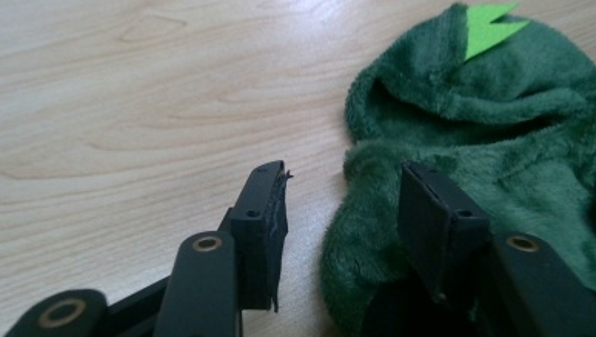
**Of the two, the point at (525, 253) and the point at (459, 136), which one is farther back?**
the point at (459, 136)

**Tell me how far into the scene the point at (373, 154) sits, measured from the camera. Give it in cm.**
around 10.1 cm

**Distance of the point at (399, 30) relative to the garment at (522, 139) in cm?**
around 8.7 cm

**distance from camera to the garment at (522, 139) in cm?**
around 13.0 cm

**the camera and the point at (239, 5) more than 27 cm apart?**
no

